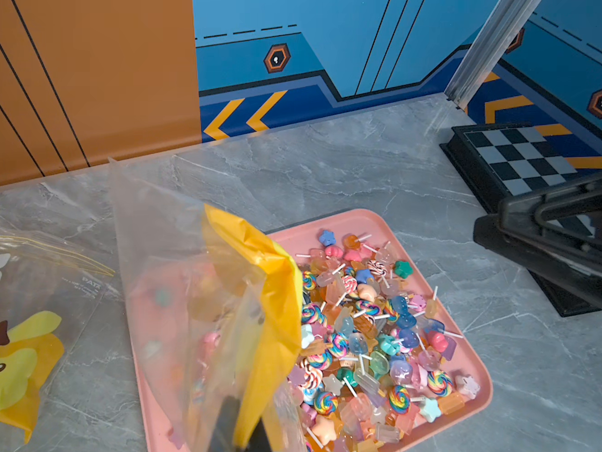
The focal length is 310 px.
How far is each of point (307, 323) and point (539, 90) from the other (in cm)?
63.4

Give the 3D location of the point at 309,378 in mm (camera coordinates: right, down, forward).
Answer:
(7, 150, 324)

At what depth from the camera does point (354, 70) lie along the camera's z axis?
0.61 meters

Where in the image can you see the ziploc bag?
(192,277)

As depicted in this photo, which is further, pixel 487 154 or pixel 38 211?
pixel 487 154

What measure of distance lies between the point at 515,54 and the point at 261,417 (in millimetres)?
818

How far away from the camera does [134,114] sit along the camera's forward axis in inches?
17.77

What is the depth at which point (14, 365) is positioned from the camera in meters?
0.23

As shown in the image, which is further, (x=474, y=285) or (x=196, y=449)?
(x=474, y=285)

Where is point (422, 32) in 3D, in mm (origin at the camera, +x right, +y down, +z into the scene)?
(211, -327, 626)

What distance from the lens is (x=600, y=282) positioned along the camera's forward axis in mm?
203

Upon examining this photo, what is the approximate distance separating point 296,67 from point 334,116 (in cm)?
13.0

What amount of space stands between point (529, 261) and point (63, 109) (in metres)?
0.54

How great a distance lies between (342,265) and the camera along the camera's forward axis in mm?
438

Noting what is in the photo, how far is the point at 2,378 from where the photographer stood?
0.22m

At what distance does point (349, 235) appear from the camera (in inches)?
18.75

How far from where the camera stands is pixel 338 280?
1.309 ft
